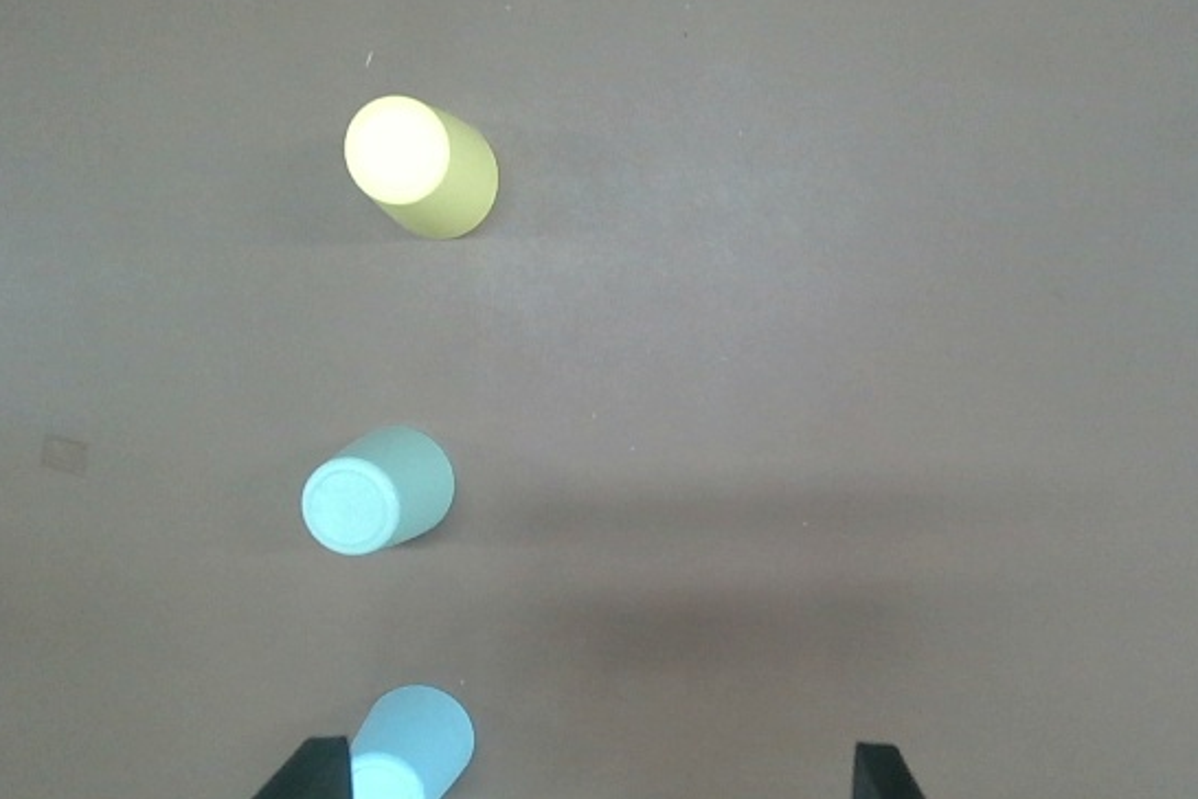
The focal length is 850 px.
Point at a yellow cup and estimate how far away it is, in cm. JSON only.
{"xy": [426, 165], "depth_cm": 44.7}
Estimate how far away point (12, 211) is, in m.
0.54
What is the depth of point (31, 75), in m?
0.53
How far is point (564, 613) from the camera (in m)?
0.57
